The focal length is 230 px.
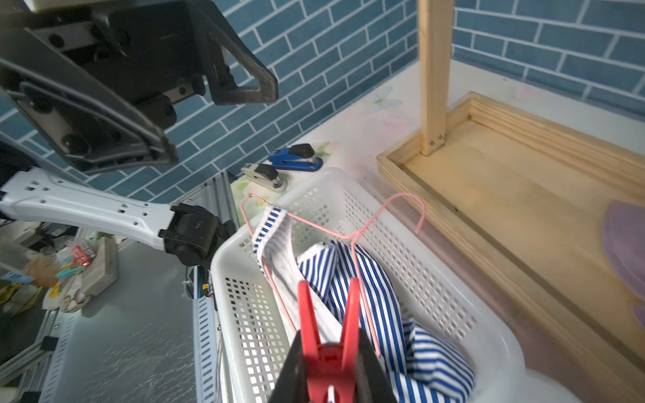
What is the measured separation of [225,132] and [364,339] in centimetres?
66.6

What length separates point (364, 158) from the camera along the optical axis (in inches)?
21.07

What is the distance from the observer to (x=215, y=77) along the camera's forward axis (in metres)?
0.17

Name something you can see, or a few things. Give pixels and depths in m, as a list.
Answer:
- red clothespin (318, 369): 0.074 m

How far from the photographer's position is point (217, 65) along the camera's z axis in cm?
17.0

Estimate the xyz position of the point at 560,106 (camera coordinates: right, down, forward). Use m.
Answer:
(0.461, -0.188, 0.445)

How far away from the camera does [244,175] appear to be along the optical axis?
650 millimetres

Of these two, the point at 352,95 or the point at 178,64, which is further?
the point at 352,95

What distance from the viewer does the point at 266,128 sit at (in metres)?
0.67

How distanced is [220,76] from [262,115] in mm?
507

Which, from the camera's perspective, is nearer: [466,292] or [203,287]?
[466,292]

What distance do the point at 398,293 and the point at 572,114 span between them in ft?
1.53

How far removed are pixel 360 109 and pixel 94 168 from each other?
0.62 m

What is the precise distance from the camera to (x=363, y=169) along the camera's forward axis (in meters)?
0.52

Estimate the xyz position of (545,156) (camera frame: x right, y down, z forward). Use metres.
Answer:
(0.381, -0.085, 0.393)

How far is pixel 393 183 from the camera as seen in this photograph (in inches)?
17.40

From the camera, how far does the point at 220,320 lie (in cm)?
30.6

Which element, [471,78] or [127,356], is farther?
[471,78]
